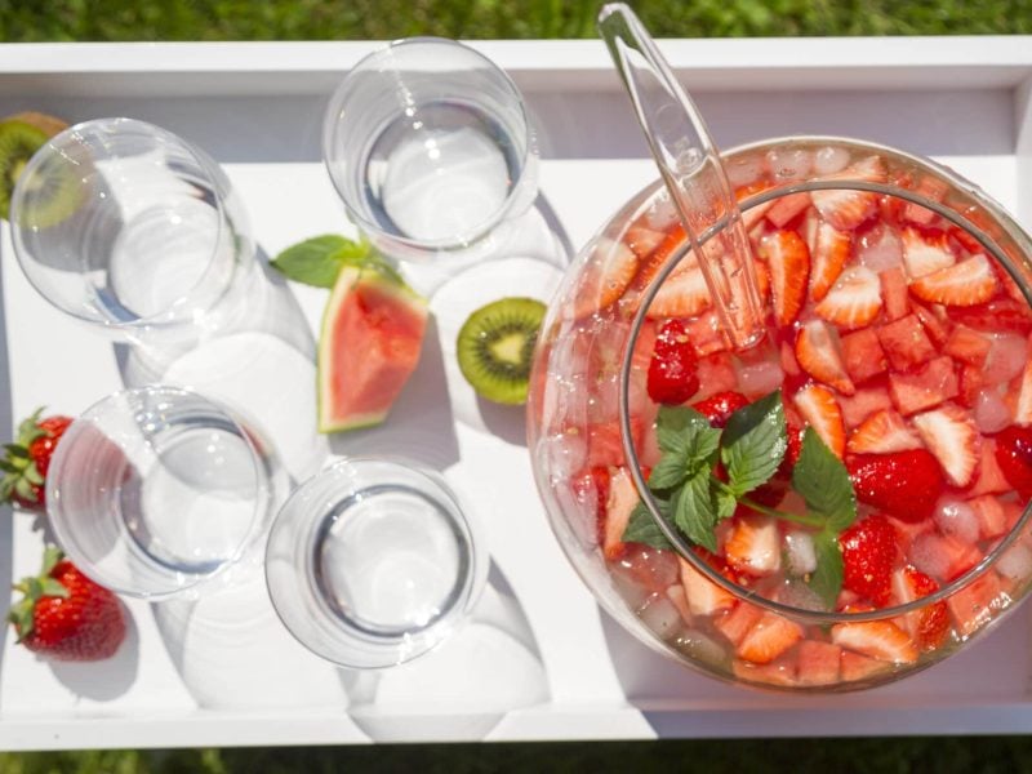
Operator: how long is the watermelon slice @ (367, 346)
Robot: Around 6.7 cm long.
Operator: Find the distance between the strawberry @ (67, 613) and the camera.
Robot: It's roughly 76.3 cm from the lens.
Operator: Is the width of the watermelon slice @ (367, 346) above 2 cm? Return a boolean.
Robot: True
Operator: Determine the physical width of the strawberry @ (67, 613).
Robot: Just about 3.7 cm.
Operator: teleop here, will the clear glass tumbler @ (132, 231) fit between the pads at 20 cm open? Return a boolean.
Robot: True
